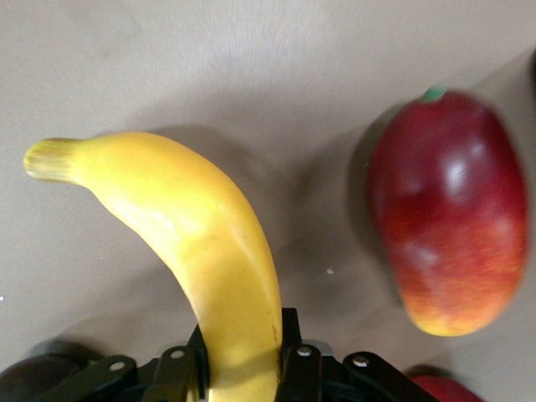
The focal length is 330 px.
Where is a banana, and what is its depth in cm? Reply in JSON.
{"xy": [226, 260], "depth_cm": 11.2}
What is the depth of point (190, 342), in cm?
12.9
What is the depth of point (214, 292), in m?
0.114
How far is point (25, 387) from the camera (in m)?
0.163
